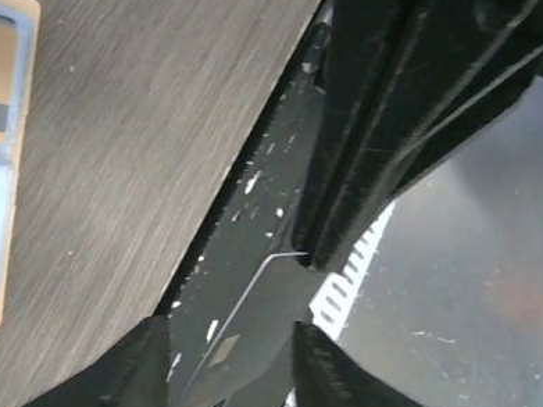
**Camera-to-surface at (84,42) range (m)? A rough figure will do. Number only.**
0.31

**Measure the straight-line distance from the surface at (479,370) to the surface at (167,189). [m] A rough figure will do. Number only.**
0.35

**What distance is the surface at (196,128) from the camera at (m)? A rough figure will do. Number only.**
0.35

